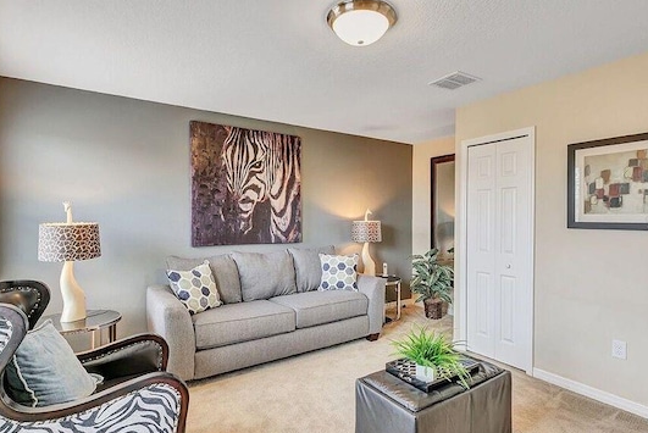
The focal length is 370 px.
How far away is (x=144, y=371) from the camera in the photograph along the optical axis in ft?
6.64

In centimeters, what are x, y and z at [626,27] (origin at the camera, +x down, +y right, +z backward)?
(-107, 171, -210)

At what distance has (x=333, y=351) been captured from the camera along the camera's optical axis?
11.8 feet

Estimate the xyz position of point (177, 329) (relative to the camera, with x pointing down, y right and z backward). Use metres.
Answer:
(0.86, -1.10, -2.81)

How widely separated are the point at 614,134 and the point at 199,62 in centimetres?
292

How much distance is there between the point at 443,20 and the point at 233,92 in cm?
184

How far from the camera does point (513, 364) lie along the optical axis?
125 inches

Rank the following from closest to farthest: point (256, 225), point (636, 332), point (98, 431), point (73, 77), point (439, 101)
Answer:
point (98, 431) → point (636, 332) → point (73, 77) → point (439, 101) → point (256, 225)

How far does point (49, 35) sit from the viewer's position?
2235 millimetres

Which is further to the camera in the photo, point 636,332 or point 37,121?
point 37,121

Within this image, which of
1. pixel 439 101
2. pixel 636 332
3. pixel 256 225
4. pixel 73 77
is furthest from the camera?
pixel 256 225

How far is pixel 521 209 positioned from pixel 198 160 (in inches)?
119

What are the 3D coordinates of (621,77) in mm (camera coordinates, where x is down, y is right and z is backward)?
(-947, 2029, -2530)

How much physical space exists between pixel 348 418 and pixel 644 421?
1.89 m

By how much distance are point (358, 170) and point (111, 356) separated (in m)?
3.66

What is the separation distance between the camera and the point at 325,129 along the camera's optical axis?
466 centimetres

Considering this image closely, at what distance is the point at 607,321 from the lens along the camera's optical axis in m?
2.59

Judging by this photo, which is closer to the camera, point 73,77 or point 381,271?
point 73,77

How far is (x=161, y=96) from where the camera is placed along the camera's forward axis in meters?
3.36

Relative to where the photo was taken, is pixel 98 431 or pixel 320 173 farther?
pixel 320 173

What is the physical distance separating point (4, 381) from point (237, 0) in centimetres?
189

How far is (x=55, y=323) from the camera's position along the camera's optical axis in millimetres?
2556

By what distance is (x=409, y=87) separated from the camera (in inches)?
121
